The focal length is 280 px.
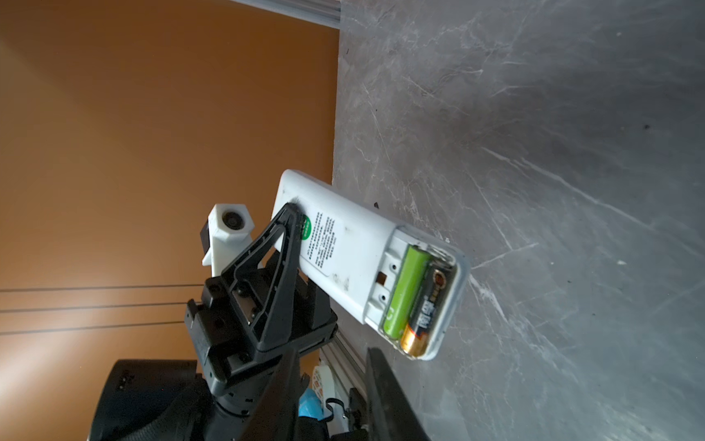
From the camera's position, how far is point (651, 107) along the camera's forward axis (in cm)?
15.4

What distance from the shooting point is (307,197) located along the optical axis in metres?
0.168

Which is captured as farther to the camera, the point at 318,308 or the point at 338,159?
the point at 338,159

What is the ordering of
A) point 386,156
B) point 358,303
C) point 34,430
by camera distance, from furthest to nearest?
1. point 34,430
2. point 386,156
3. point 358,303

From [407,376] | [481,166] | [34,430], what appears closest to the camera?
[481,166]

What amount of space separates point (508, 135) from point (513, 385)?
0.181 m

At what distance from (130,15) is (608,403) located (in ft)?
2.760

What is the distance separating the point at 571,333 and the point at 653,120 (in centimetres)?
12.2

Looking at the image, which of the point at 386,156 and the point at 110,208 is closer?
the point at 386,156

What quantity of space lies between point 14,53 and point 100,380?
606mm

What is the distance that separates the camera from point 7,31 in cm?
43.9

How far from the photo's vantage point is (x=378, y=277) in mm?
139

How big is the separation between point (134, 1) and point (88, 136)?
27.6 cm

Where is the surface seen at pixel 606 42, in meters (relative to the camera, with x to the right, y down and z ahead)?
(0.151, -0.100, 0.171)

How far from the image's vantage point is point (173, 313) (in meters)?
0.576

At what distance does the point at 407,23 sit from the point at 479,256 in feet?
1.007

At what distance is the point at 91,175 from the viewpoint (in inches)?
19.81

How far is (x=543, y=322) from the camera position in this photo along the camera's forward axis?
204 millimetres

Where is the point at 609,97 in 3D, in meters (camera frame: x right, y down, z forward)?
(0.150, -0.068, 0.170)

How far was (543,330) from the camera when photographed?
0.668 feet

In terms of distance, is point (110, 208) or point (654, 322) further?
point (110, 208)

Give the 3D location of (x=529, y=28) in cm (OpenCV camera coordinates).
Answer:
(13.4, -13.8, 21.5)

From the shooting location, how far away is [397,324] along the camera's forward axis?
5.23 inches
